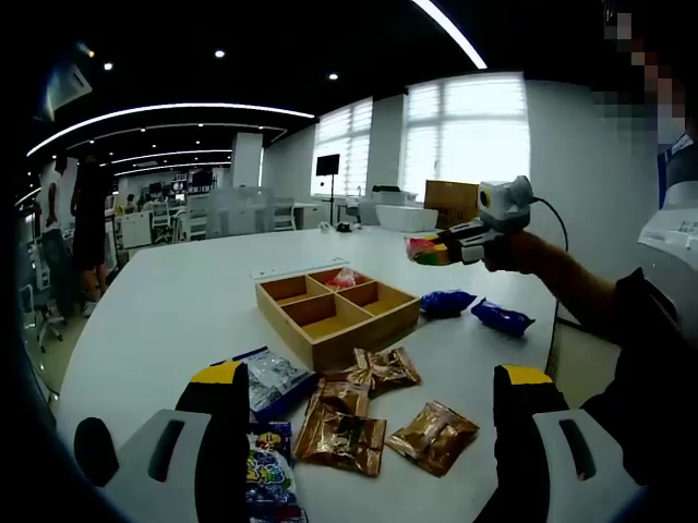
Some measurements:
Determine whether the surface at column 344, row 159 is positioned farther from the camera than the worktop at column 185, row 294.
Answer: Yes.
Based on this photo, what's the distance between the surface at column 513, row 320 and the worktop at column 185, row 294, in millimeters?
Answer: 647 millimeters.
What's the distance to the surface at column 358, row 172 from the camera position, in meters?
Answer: 3.678 meters.
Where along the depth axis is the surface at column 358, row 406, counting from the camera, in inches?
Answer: 7.3 inches.
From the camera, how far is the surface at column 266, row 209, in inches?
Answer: 51.9 inches.
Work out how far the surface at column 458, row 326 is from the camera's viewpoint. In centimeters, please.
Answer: 37.2 centimeters.
